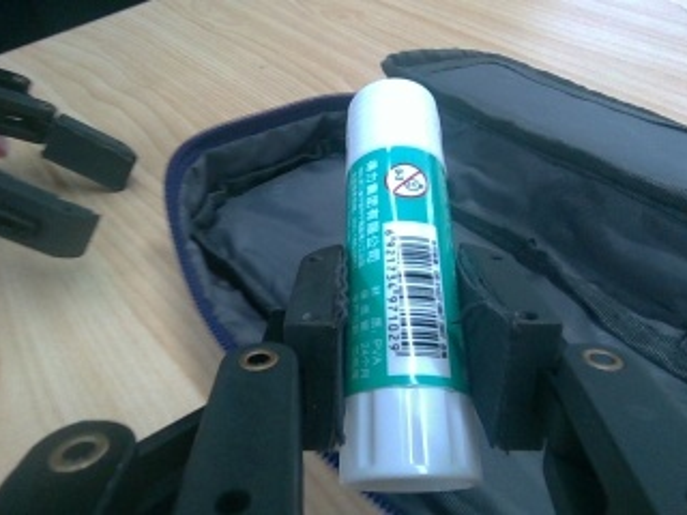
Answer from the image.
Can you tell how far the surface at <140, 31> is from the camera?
About 38.4cm from the camera.

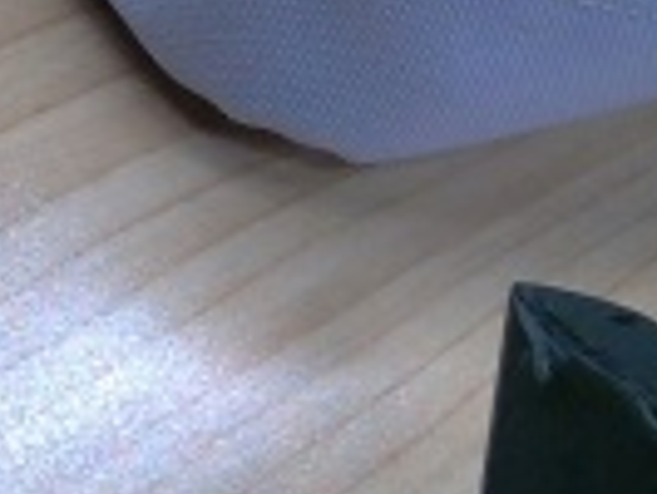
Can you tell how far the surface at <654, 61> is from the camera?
About 14.3cm from the camera.

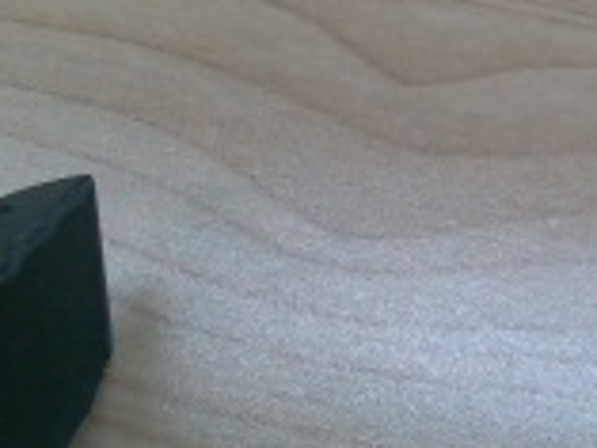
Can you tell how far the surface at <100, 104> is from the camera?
About 12.0cm from the camera.

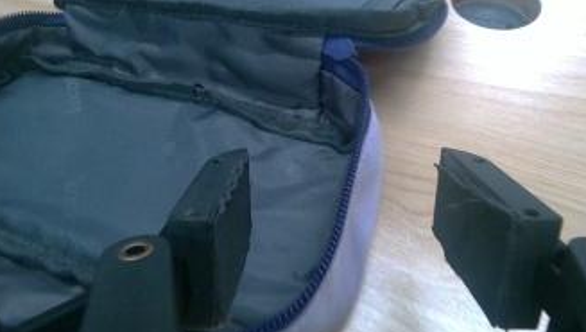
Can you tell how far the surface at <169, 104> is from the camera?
About 19.6cm from the camera.

